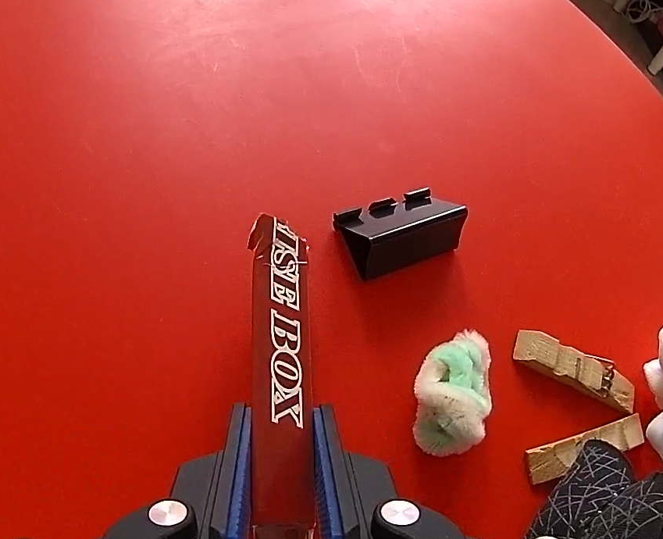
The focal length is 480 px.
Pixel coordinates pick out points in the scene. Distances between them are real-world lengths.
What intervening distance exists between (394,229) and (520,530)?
106mm

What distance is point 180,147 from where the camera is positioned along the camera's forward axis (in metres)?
0.173

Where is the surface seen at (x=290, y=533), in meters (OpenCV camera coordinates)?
(-0.009, 0.064, 0.104)

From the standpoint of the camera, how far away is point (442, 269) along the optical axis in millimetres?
169

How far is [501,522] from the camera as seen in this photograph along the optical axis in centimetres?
13.0

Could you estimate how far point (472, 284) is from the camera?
16.8 cm

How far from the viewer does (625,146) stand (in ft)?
0.780

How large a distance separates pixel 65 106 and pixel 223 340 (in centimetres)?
12.6

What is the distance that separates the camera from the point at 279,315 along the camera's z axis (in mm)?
121

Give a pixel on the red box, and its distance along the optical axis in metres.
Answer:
(279, 357), 0.116 metres

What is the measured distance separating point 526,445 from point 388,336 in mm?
61

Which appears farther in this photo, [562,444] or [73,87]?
[73,87]

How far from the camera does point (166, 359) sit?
0.440ft

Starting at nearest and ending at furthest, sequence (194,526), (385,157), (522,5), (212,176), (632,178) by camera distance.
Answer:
(194,526) → (212,176) → (385,157) → (632,178) → (522,5)

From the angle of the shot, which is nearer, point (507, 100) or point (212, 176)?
point (212, 176)

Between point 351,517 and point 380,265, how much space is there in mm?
92

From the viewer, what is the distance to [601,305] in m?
0.178

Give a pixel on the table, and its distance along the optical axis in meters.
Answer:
(121, 87), 0.183 meters

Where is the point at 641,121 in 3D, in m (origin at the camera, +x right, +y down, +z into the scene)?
(0.206, -0.100, 0.258)
